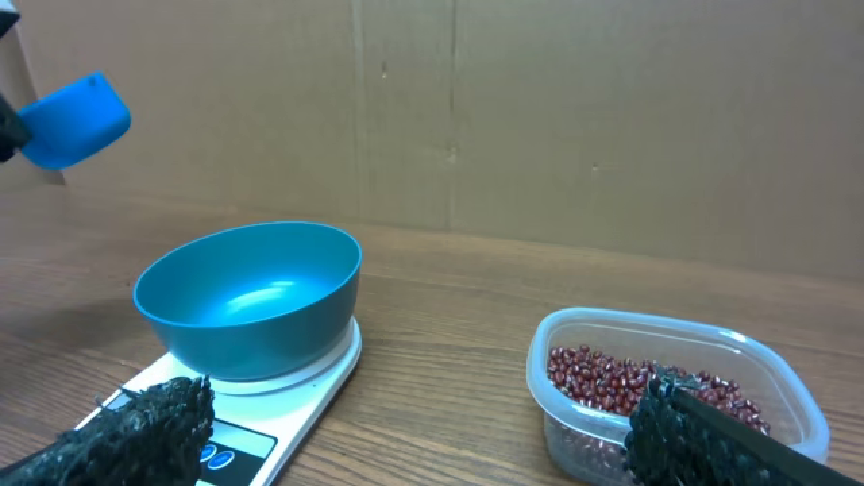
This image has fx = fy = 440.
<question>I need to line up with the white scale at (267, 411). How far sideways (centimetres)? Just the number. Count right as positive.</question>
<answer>-11.6</answer>
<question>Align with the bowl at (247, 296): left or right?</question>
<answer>left</answer>
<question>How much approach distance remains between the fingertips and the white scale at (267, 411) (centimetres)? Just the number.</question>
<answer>16.1</answer>
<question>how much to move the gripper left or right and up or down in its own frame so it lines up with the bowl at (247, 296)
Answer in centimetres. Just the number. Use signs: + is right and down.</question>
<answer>-17.0, 14.5</answer>
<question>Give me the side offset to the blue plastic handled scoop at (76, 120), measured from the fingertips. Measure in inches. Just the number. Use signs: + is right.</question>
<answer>-10.6</answer>
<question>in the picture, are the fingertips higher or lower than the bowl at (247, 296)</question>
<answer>lower</answer>
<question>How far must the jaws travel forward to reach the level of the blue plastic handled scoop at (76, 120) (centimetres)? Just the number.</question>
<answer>26.4</answer>
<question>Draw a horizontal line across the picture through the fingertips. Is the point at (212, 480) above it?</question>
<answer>no</answer>
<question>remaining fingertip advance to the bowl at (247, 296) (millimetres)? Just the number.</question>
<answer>276</answer>
